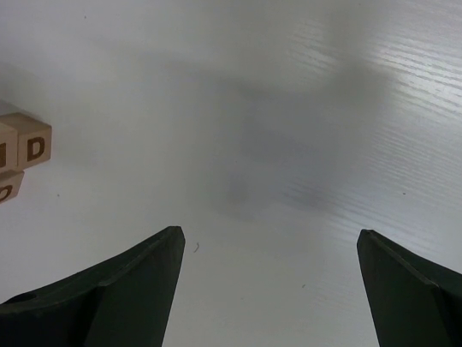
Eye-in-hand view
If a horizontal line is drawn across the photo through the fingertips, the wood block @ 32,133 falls above it.
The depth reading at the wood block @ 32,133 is 241 millimetres.
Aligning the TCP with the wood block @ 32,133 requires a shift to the left.
